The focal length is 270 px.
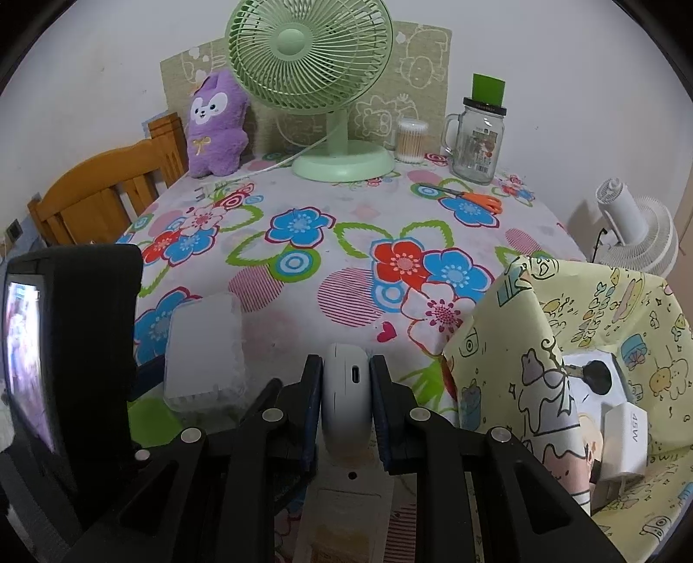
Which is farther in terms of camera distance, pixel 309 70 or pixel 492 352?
pixel 309 70

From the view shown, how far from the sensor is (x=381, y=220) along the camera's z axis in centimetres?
29.4

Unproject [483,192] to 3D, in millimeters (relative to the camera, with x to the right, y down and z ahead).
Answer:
(219, -165, 357)

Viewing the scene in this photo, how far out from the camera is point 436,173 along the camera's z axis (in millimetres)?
397

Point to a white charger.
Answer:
(624, 442)

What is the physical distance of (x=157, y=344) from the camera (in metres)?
0.19

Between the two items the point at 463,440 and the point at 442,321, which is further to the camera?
the point at 442,321

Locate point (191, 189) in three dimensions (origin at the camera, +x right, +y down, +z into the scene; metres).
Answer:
(-0.278, -0.196, 0.399)

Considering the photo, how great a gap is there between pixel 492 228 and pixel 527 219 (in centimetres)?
9.0

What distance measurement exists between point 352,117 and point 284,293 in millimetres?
417

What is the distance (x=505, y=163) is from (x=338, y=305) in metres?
0.54

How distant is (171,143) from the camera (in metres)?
0.42

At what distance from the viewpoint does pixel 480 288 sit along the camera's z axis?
0.22m

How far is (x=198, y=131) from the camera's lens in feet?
1.18

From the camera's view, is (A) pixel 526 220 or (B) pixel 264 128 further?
(B) pixel 264 128

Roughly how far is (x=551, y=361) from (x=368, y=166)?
0.38 m

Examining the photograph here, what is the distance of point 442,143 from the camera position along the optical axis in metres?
0.46

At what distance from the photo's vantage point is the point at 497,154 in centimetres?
33.2
